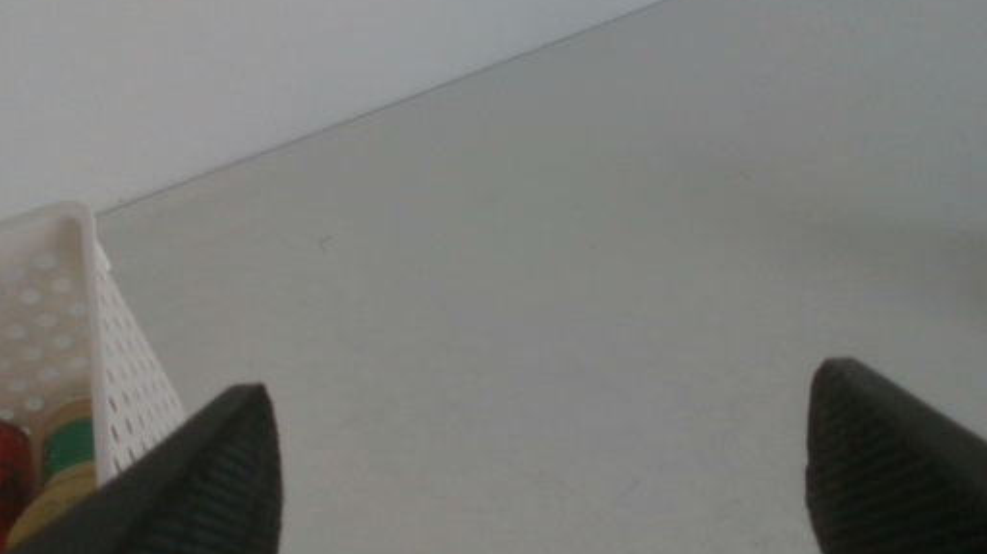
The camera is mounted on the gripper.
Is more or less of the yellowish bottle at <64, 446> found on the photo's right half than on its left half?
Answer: less
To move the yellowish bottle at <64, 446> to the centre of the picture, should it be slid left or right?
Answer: right
